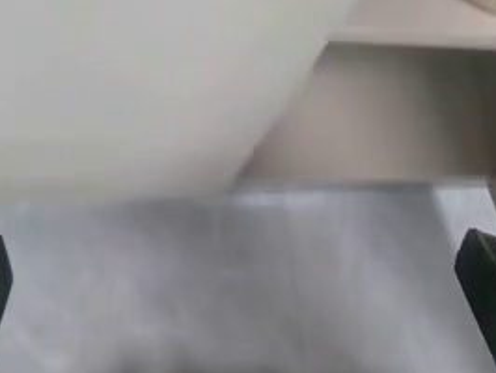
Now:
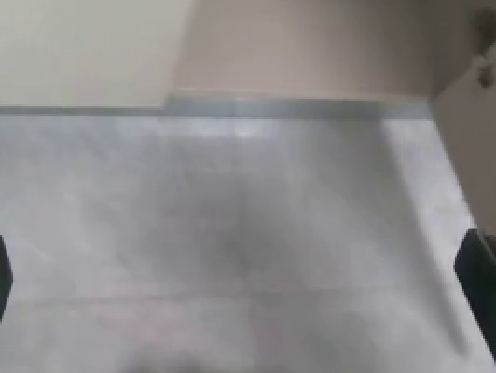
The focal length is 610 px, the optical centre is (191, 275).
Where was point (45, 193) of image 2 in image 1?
[100, 277]
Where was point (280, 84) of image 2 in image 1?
[343, 170]
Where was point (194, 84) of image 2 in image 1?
[258, 175]
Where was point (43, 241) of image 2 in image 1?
[99, 329]
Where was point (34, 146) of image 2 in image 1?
[87, 228]
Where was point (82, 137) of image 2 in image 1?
[136, 217]
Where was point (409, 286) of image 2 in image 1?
[463, 361]
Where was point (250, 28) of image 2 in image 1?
[312, 112]
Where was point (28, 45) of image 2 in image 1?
[102, 157]
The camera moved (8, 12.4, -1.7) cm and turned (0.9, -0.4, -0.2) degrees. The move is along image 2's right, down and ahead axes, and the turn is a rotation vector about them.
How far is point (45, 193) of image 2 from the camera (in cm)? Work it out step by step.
Match in image 1: (100, 277)
Lens distortion: small
Without the rotation = (100, 277) rotated by (-0.9, 0.4, 0.2) degrees = (104, 286)
Parallax in y = 286 − 193 = 93 px
Pixels from centre = 286 − 275 = 11 px
Depth = (focal length × move down − pixels from centre × move ahead) / parallax = (610 × 12.4 − 11 × (-1.7)) / 93 = (7564 − (-18.7)) / 93 = 7582.7 / 93 = 81.5 cm
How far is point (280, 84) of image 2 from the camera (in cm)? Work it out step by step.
Match in image 1: (343, 170)
Lens distortion: small
Without the rotation = (343, 170) rotated by (-0.9, 0.4, 0.2) degrees = (347, 180)
Parallax in y = 180 − 84 = 96 px
Pixels from centre = 180 − 275 = -95 px
Depth = (focal length × move down − pixels from centre × move ahead) / parallax = (610 × 12.4 − (-95) × (-1.7)) / 96 = (7564 − 161.5) / 96 = 7402.5 / 96 = 77.1 cm
